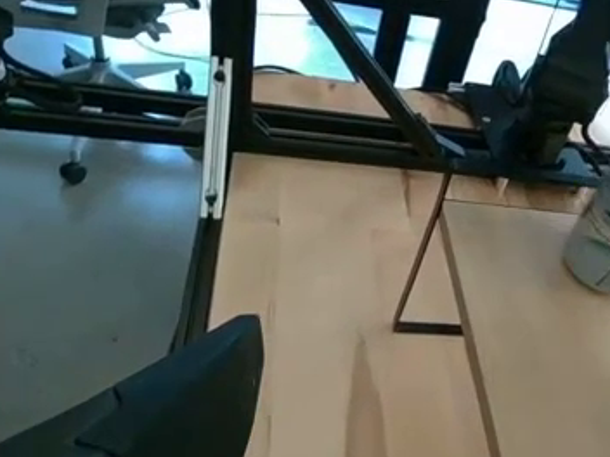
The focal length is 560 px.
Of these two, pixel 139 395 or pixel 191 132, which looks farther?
pixel 191 132

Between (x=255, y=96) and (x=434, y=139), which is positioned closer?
(x=434, y=139)

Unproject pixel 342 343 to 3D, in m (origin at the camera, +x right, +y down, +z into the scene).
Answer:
(0.032, 0.094, 0.459)

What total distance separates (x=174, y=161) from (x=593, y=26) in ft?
5.202

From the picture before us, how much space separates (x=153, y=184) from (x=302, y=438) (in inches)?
61.22

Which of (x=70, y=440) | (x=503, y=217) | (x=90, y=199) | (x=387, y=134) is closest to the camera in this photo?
(x=70, y=440)

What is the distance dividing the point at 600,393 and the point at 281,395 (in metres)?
0.230

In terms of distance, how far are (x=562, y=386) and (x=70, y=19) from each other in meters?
1.617

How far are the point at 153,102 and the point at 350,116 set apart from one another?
0.721ft

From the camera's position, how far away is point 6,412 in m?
1.287

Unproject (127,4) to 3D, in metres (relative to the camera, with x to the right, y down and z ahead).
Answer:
(-0.463, -0.600, 1.614)

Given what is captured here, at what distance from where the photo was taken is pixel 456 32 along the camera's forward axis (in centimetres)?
98.6

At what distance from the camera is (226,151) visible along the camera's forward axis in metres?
0.566

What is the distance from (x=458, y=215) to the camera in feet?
1.195

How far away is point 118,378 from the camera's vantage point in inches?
53.66

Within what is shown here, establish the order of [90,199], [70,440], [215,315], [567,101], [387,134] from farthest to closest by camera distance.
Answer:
[90,199] → [387,134] → [567,101] → [215,315] → [70,440]

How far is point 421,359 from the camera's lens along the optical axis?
0.453 m

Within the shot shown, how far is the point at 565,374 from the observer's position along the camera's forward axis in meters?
0.278

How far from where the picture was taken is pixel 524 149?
646mm

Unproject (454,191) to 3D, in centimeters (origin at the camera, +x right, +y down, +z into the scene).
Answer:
(17.2, -4.3, 62.4)

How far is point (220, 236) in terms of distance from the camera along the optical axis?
538 millimetres

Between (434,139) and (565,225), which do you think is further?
(434,139)

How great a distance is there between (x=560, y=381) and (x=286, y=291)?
26.6 cm
